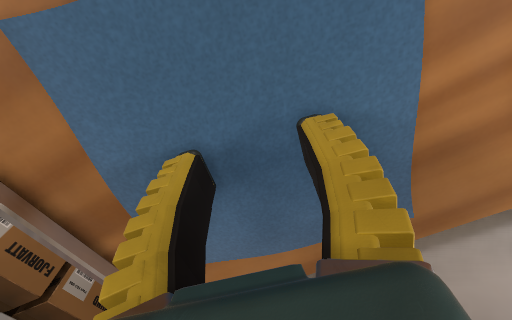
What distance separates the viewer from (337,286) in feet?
0.147

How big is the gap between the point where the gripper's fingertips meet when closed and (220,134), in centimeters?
3.0

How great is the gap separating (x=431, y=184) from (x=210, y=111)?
0.161 meters

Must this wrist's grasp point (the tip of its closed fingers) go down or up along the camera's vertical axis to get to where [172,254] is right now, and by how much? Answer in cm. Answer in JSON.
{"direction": "down", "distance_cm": 3.0}

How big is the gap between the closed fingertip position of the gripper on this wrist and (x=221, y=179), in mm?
42

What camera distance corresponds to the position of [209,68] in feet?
0.442

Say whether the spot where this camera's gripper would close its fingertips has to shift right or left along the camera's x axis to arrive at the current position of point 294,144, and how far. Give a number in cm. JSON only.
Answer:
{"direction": "right", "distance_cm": 2.6}

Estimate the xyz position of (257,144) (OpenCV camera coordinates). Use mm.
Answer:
(1, -10, 160)

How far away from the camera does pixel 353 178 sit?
0.083 meters

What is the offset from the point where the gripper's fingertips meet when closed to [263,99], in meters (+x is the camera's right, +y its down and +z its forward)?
(0.006, -0.034, 0.004)

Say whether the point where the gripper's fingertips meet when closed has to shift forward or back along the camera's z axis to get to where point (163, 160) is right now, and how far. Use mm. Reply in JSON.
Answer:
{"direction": "forward", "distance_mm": 24}

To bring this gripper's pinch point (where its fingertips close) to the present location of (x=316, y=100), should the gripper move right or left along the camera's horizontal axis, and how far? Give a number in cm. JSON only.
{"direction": "right", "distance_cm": 3.6}

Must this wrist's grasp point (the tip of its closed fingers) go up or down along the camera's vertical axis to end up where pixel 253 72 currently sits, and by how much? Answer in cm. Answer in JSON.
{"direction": "up", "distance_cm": 4.7}

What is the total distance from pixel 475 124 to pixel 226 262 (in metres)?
0.206

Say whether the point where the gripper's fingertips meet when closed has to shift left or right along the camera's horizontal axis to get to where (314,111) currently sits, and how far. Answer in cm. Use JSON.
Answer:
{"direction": "right", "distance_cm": 3.6}

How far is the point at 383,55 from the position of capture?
0.435 feet

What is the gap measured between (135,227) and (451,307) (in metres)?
0.093

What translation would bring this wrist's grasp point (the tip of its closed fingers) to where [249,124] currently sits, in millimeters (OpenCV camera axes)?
(-3, -21, 12)

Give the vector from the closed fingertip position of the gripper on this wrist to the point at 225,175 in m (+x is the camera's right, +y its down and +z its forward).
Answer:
(-0.019, 0.010, 0.031)

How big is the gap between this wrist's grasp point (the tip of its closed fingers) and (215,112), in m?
0.036
